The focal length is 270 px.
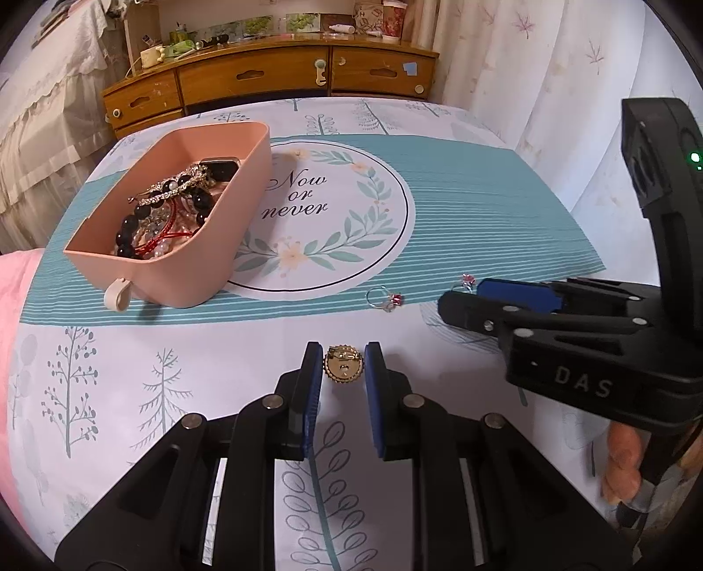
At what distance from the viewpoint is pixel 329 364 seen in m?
0.12

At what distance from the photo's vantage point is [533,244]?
210 mm

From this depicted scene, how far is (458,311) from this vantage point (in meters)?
0.13

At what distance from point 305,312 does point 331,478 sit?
96 mm

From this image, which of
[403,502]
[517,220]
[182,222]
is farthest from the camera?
[517,220]

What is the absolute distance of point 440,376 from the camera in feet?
0.46

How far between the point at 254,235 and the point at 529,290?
0.19m

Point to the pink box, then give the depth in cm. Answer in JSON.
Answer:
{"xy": [245, 185], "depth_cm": 17.7}

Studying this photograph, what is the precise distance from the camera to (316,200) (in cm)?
21.7

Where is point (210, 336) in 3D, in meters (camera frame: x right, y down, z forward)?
(-0.080, 0.036, 0.145)

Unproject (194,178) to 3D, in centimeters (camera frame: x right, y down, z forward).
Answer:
(-11.2, -7.4, 17.1)

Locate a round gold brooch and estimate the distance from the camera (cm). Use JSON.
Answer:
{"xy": [342, 368], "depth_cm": 12.2}

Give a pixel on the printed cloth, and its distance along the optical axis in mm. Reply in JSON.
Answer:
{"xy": [175, 352], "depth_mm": 136}

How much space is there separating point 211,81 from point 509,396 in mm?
990

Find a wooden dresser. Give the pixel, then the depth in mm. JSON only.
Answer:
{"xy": [263, 78], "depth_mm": 646}

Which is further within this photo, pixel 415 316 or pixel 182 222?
pixel 182 222

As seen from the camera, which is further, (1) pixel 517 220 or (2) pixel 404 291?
(1) pixel 517 220

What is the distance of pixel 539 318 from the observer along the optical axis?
8.4 centimetres

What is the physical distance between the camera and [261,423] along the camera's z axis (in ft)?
0.21

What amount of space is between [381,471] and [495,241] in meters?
0.20

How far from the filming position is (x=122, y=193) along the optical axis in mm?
169
